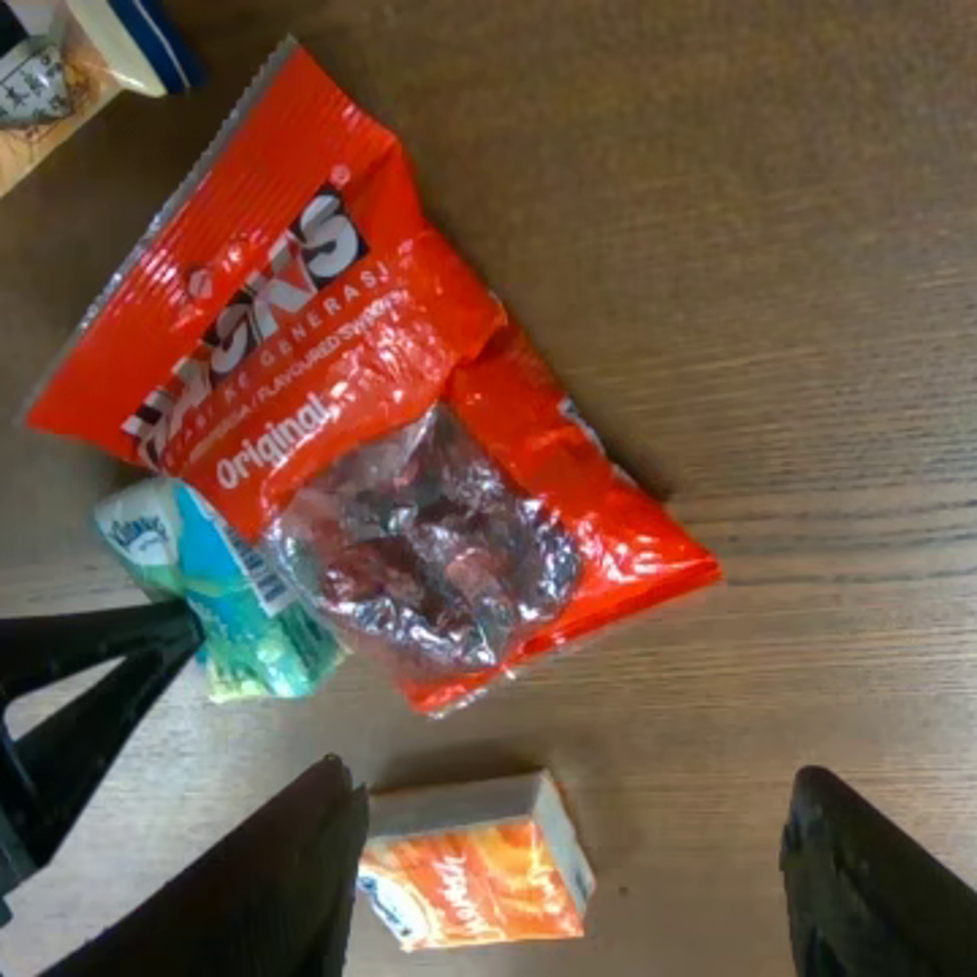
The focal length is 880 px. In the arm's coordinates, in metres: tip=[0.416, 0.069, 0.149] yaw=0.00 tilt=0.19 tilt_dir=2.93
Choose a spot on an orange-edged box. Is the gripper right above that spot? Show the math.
Orange-edged box: at (476, 877)
Spot straight below the gripper: (677, 399)
Offset right in the image ≈ -0.055 m
Offset up in the image ≈ -0.159 m
Image right, in the arm's axes = (cos(yaw), sin(yaw)) = (cos(0.00), sin(0.00)) = (1.000, 0.000)
Image up, in the arm's axes = (-sin(yaw), cos(yaw)) = (0.000, 1.000)
Move = offset right × image right + offset up × image up = -0.055 × (1.000, 0.000) + (-0.159) × (0.000, 1.000) = (-0.055, -0.159) m
Target = tip + move = (0.416, 0.069) + (-0.055, -0.159) = (0.361, -0.090) m
Distance to move = √((-0.055)² + (-0.159)²) = 0.168 m
Lined up (within 0.02 m)? 0.168 ≥ 0.02, so no
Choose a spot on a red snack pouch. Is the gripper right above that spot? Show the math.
Red snack pouch: at (299, 365)
Spot straight below the gripper: (677, 399)
Offset right in the image ≈ -0.081 m
Offset up in the image ≈ 0.019 m
Image right, in the arm's axes = (cos(yaw), sin(yaw)) = (cos(0.00), sin(0.00)) = (1.000, 0.000)
Image up, in the arm's axes = (-sin(yaw), cos(yaw)) = (0.000, 1.000)
Move = offset right × image right + offset up × image up = -0.081 × (1.000, 0.000) + 0.019 × (0.000, 1.000) = (-0.081, 0.019) m
Target = tip + move = (0.416, 0.069) + (-0.081, 0.019) = (0.335, 0.088) m
Distance to move = √((-0.081)² + 0.019²) = 0.083 m
Lined up (within 0.02 m)? 0.083 ≥ 0.02, so no
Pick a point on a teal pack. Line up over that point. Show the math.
Teal pack: at (270, 652)
Spot straight below the gripper: (677, 399)
Offset right in the image ≈ -0.114 m
Offset up in the image ≈ -0.077 m
Image right, in the arm's axes = (cos(yaw), sin(yaw)) = (cos(0.00), sin(0.00)) = (1.000, 0.000)
Image up, in the arm's axes = (-sin(yaw), cos(yaw)) = (0.000, 1.000)
Move = offset right × image right + offset up × image up = -0.114 × (1.000, 0.000) + (-0.077) × (0.000, 1.000) = (-0.114, -0.077) m
Target = tip + move = (0.416, 0.069) + (-0.114, -0.077) = (0.302, -0.008) m
Distance to move = √((-0.114)² + (-0.077)²) = 0.138 m
Lined up before moving (within 0.02 m)? 0.138 ≥ 0.02, so no
